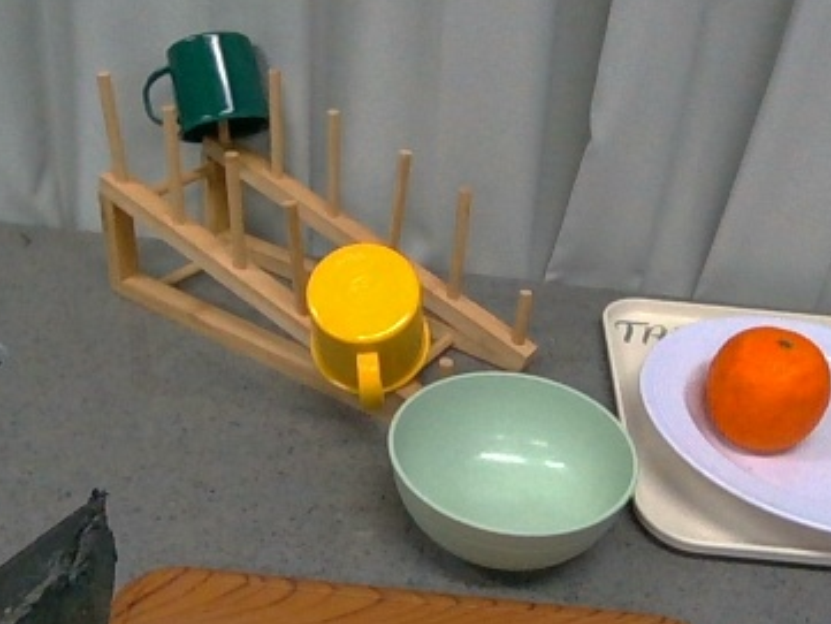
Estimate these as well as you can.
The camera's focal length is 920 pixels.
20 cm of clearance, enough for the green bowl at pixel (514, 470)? yes
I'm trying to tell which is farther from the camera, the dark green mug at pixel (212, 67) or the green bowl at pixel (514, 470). dark green mug
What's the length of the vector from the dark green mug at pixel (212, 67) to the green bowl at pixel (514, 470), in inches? 15
